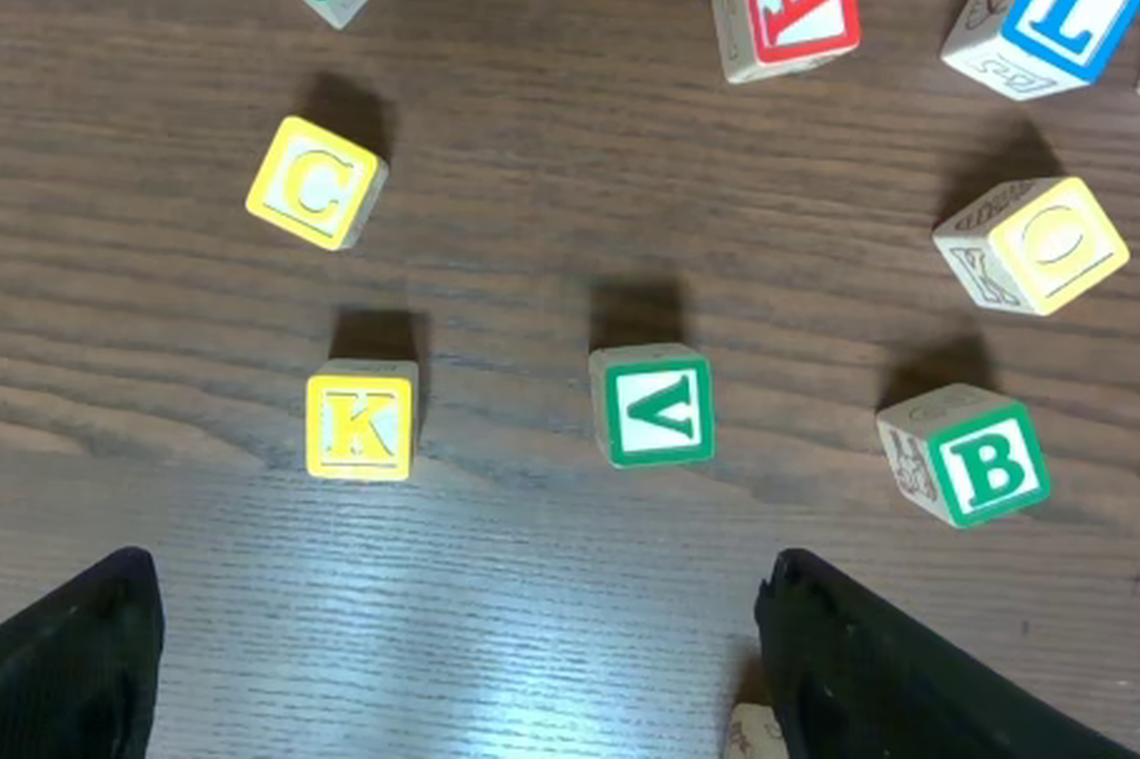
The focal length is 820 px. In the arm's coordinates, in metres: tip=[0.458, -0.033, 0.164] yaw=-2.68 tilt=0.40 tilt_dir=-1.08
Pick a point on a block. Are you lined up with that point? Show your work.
Block: at (1053, 6)
Where the gripper would land: (457, 381)
Gap right in the picture ≈ 0.162 m
Gap up in the picture ≈ 0.110 m
Picture right, in the arm's axes = (cos(yaw), sin(yaw)) = (cos(-2.68), sin(-2.68)) = (-0.895, -0.445)
Picture up, in the arm's axes = (-sin(yaw), cos(yaw)) = (0.445, -0.895)
Move = gap right × picture right + gap up × picture up = 0.162 × (-0.895, -0.445) + 0.110 × (0.445, -0.895) = (-0.096, -0.171) m
Target = tip + move = (0.458, -0.033) + (-0.096, -0.171) = (0.362, -0.204) m
Distance to move = √((-0.096)² + (-0.171)²) = 0.196 m
Lined up (within 0.02 m)? 0.196 ≥ 0.02, so no
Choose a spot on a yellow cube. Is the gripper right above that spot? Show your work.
Yellow cube: at (316, 186)
Where the gripper would land: (457, 381)
Gap right in the picture ≈ -0.040 m
Gap up in the picture ≈ 0.060 m
Picture right, in the arm's axes = (cos(yaw), sin(yaw)) = (cos(-2.68), sin(-2.68)) = (-0.895, -0.445)
Picture up, in the arm's axes = (-sin(yaw), cos(yaw)) = (0.445, -0.895)
Move = gap right × picture right + gap up × picture up = -0.040 × (-0.895, -0.445) + 0.060 × (0.445, -0.895) = (0.062, -0.036) m
Target = tip + move = (0.458, -0.033) + (0.062, -0.036) = (0.520, -0.069) m
Distance to move = √(0.062² + (-0.036)²) = 0.072 m
Lined up (within 0.02 m)? 0.072 ≥ 0.02, so no
